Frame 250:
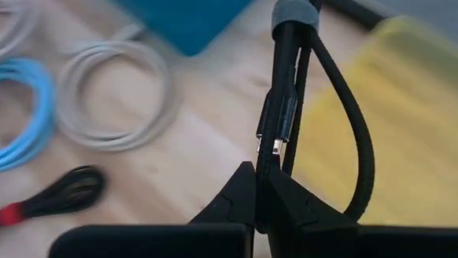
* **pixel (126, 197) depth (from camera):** 28.2 centimetres
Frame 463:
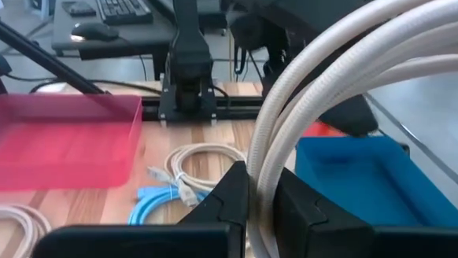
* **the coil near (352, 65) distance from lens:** 6.6 centimetres
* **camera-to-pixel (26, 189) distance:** 39.7 centimetres
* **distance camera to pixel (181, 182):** 38.3 centimetres
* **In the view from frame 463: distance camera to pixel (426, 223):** 38.2 centimetres
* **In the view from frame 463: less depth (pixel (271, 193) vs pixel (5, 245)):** pixel (271, 193)
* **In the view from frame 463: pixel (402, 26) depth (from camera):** 6.4 centimetres
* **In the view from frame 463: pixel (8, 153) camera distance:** 44.9 centimetres
